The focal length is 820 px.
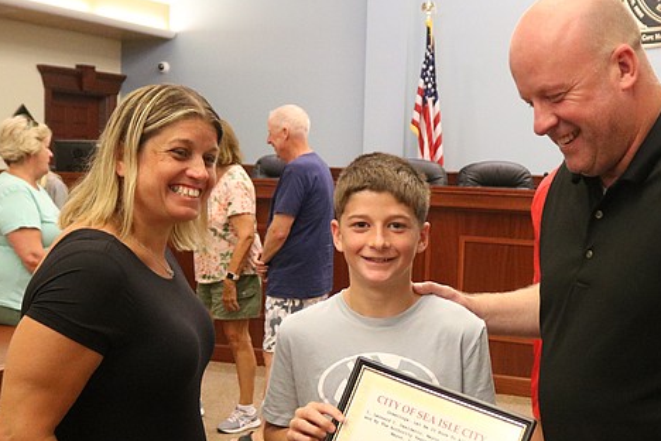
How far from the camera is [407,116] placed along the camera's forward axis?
8267mm

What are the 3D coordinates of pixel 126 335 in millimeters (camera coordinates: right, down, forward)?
(-318, 182, 1328)

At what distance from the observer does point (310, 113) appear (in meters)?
9.04

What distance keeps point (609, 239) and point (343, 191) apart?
54 centimetres

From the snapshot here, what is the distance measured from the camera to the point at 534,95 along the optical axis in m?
1.25

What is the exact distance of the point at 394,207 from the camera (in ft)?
4.97

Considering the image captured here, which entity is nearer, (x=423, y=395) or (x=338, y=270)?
(x=423, y=395)

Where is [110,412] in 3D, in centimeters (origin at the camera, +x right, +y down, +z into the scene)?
(-35, 31, 135)

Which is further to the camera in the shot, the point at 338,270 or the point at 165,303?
the point at 338,270

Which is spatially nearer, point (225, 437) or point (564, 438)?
point (564, 438)

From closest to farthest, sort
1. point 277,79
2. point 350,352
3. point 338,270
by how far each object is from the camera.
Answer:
point 350,352, point 338,270, point 277,79

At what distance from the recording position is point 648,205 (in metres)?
1.18

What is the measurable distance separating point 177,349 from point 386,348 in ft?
1.19

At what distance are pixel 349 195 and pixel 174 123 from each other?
34 cm

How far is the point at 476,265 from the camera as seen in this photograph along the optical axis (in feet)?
16.5

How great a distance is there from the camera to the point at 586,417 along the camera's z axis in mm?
1208

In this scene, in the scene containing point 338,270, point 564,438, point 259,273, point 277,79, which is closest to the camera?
point 564,438

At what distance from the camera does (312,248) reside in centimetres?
406

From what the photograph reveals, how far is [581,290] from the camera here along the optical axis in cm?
125

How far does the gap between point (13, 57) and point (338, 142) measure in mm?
3485

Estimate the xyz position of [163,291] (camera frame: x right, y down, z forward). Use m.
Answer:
(-0.28, 0.12, 1.43)

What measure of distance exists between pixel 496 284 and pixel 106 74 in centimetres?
653

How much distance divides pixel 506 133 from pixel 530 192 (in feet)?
11.2
